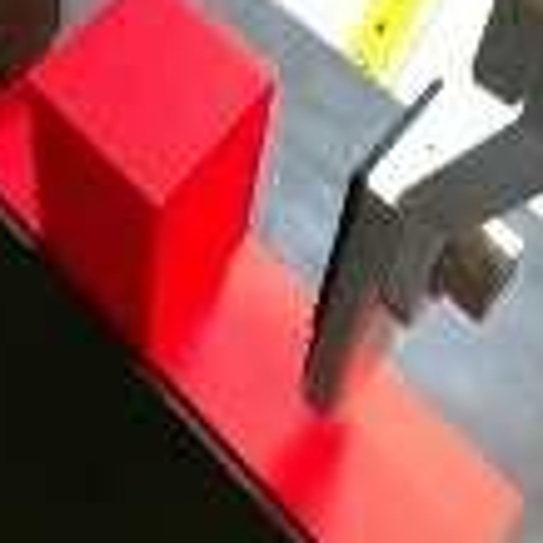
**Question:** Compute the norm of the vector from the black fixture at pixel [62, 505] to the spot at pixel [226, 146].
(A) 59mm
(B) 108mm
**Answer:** (A)

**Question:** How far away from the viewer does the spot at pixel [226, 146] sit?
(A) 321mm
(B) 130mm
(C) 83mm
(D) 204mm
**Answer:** (B)

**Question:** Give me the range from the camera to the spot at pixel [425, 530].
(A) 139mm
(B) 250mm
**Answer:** (A)

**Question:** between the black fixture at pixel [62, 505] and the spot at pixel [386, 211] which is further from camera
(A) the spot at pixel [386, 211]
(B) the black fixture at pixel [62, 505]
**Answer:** (B)

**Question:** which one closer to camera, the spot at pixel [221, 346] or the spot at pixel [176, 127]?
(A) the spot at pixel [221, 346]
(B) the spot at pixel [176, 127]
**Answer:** (B)

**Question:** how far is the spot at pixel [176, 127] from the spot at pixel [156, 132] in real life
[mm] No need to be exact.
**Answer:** 3mm

